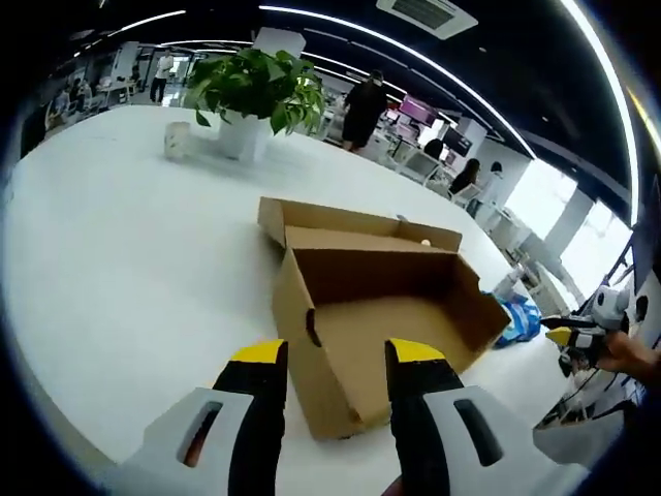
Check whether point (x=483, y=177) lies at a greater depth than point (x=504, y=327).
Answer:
Yes.
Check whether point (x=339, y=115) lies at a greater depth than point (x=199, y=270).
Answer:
Yes.
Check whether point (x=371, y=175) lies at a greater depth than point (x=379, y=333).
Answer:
Yes.
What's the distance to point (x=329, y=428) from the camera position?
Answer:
10.9 centimeters.
